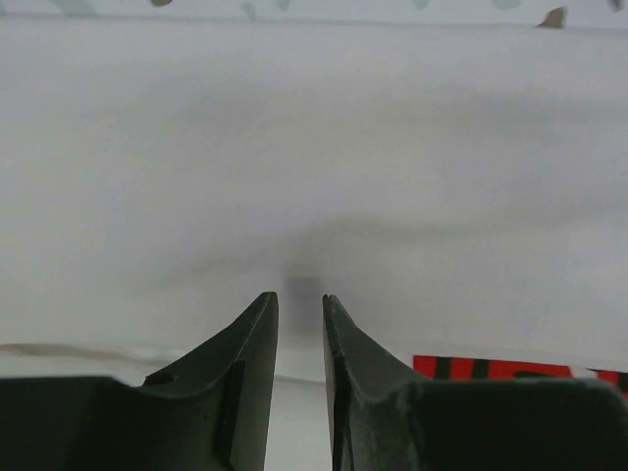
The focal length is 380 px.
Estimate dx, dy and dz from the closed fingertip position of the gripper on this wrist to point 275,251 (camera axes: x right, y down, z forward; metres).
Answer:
(-0.011, -0.019, 0.015)

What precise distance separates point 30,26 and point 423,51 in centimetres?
15.0

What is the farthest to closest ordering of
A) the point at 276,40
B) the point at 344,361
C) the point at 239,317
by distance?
the point at 276,40 → the point at 239,317 → the point at 344,361

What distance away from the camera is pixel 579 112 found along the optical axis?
0.138 m

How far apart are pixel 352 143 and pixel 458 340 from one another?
3.81 inches

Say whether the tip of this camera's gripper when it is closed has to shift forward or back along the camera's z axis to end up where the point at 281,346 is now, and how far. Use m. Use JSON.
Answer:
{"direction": "forward", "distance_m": 0.028}

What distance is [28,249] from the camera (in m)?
0.173

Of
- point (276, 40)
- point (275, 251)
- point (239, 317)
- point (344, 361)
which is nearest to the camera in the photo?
point (344, 361)

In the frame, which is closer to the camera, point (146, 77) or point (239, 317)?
point (239, 317)

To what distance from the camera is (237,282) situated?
6.64 inches

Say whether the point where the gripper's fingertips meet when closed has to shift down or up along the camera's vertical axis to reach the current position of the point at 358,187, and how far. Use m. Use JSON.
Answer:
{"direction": "up", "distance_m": 0.045}

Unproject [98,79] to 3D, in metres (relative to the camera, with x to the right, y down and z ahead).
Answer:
(-0.088, -0.063, 0.150)

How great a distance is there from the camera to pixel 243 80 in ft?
0.476

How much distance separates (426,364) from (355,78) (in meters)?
0.125

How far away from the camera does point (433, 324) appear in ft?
0.546

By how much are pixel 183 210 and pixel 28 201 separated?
2.78 inches

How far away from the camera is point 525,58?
135mm

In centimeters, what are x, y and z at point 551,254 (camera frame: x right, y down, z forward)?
(9.4, 0.6, 15.3)

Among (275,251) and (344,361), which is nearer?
(344,361)

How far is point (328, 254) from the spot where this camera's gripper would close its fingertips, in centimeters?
2.5

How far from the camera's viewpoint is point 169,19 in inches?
5.57

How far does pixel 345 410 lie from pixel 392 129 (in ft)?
0.357

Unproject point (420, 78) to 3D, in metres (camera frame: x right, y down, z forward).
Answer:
(0.037, -0.059, 0.140)

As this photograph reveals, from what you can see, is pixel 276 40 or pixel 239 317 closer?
pixel 239 317

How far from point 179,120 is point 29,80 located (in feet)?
0.206

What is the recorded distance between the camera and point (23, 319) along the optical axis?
7.26 inches

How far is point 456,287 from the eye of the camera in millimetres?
161
